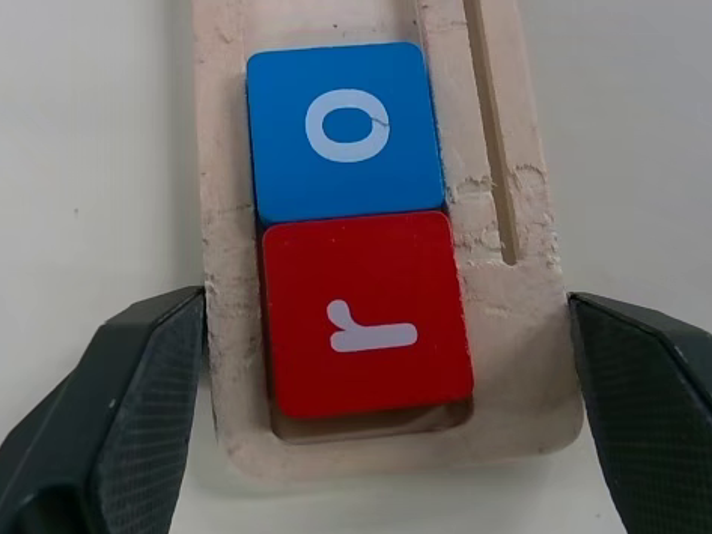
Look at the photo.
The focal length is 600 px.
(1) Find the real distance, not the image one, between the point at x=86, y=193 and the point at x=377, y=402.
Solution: approximately 6.9 cm
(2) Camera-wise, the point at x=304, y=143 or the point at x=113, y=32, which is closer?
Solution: the point at x=304, y=143
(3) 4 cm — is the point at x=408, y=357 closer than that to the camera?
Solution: no
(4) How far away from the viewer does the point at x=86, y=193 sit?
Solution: approximately 11.1 cm
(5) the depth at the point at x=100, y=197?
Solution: approximately 11.2 cm
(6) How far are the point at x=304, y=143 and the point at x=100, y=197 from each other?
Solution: approximately 4.4 cm
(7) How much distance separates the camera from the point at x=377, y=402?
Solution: approximately 8.8 cm
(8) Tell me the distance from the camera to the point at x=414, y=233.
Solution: approximately 9.3 cm
